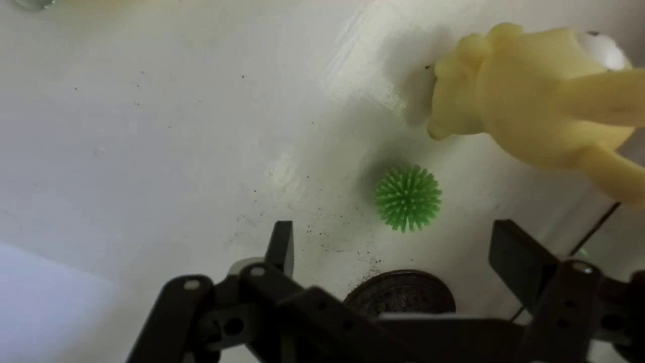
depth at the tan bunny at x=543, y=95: 0.131 m
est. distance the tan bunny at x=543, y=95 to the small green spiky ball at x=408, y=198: 0.093 m
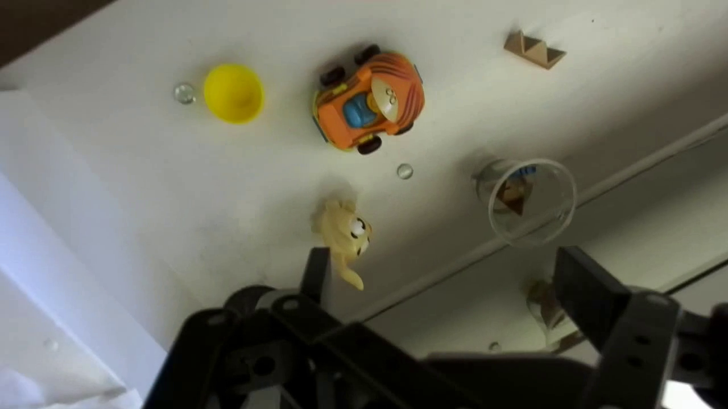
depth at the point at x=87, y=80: 0.434 m
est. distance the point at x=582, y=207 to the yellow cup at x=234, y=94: 0.471 m
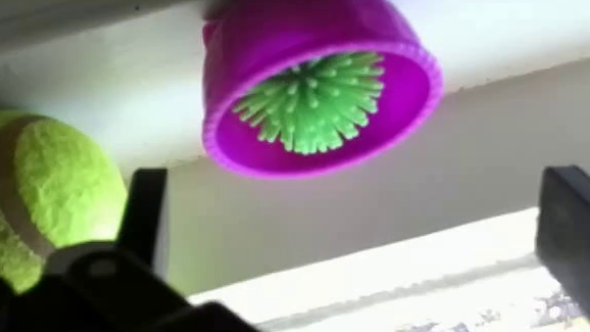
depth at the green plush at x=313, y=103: 0.177 m
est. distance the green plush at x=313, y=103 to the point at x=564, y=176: 0.056 m
